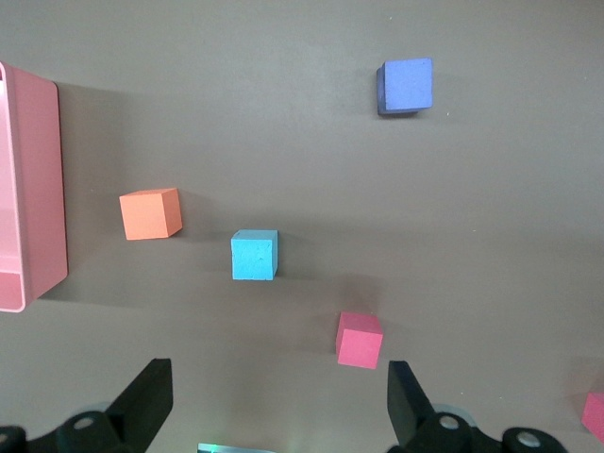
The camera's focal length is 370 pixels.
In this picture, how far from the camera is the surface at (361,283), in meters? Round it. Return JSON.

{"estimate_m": 0.58}

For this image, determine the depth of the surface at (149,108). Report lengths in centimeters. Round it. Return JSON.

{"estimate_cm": 53}

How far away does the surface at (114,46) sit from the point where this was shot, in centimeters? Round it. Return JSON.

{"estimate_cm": 51}

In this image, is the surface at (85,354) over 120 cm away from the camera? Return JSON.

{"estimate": false}

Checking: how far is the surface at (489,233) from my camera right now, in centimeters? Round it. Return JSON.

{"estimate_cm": 56}

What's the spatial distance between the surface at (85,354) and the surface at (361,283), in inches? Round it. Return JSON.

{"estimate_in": 19}

